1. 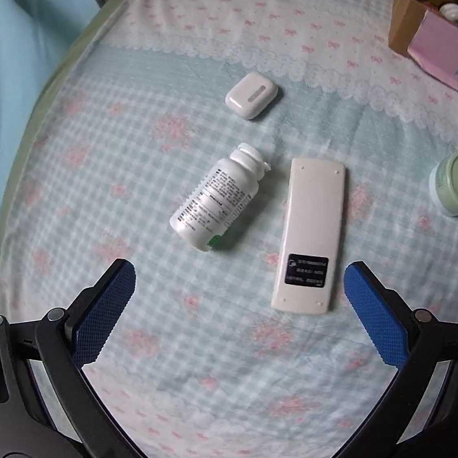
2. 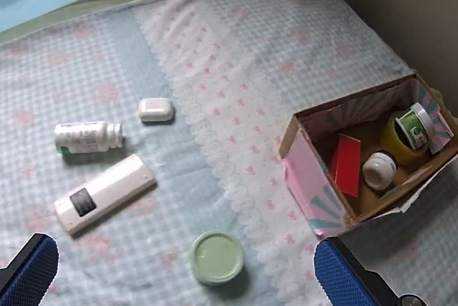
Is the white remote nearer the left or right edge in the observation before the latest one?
Right
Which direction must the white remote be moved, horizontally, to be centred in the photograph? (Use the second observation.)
Right
